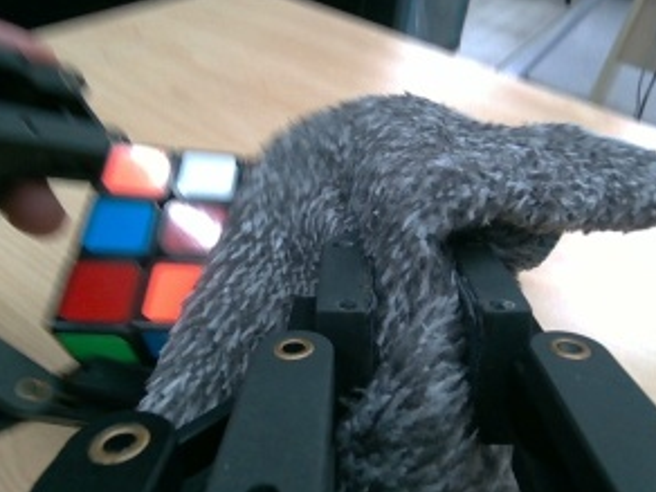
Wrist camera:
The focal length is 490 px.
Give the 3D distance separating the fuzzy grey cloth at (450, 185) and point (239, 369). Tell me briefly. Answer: Looks like 5.0 cm.
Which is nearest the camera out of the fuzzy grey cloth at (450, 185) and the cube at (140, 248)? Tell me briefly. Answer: The fuzzy grey cloth is closer.
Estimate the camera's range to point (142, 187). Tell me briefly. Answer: Its depth is about 13.1 cm.
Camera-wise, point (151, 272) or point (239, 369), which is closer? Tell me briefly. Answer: Point (239, 369), it seems.
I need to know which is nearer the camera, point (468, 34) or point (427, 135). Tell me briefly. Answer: Closer: point (427, 135)
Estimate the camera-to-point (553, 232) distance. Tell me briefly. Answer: Around 9.5 cm.
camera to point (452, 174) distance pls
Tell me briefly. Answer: 8.9 cm.
